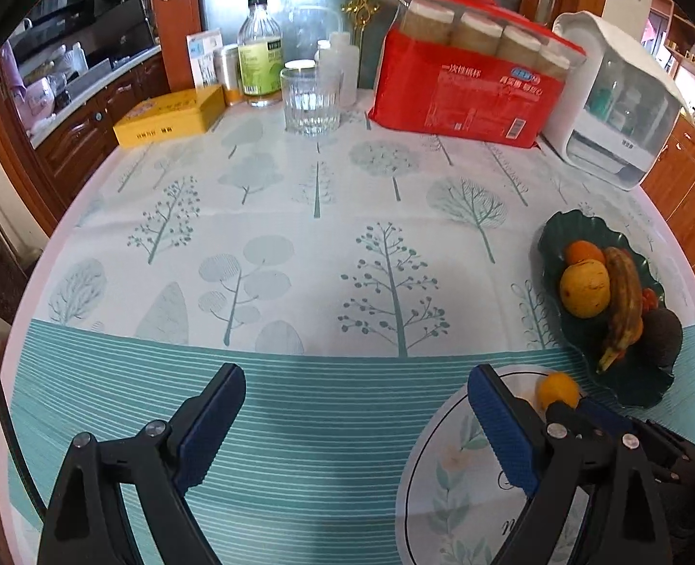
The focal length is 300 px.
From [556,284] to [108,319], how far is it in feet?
1.342

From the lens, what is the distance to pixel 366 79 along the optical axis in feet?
1.584

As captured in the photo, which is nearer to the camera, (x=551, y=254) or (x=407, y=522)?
(x=407, y=522)

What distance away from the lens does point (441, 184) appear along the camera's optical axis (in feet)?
1.033

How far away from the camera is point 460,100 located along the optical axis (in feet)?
1.059

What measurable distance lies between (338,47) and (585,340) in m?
0.477

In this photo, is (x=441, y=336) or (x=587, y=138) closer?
(x=441, y=336)

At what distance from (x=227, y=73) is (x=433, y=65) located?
0.333 meters

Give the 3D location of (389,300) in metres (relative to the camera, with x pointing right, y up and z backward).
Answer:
(0.033, -0.014, -0.229)

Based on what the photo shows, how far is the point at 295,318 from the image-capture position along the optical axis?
0.216m

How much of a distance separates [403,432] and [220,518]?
0.138 metres

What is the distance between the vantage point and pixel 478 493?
0.485ft

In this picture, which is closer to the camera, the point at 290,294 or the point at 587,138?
the point at 290,294

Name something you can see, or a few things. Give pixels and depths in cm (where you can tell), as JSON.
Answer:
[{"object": "ribbed clear glass", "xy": [311, 100]}, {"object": "tree-printed tablecloth", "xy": [306, 230], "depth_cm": 26.4}]

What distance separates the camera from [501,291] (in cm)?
23.8

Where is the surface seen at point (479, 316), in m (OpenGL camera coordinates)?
(0.107, -0.027, -0.224)

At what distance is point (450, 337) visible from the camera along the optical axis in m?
0.213

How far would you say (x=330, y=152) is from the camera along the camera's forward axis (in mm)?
338
